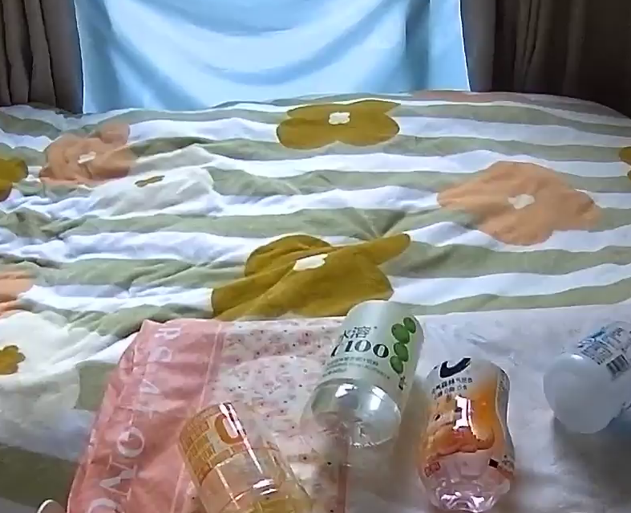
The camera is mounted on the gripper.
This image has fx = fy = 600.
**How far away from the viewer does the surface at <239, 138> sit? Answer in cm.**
About 128.5 cm.

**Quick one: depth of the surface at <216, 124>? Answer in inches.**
About 52.9 in.

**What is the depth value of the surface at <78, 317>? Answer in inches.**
About 34.3 in.

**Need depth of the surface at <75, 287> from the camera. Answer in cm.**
About 94.8 cm.

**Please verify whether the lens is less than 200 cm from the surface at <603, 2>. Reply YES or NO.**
YES.

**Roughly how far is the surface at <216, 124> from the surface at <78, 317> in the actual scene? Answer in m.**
About 0.627 m.

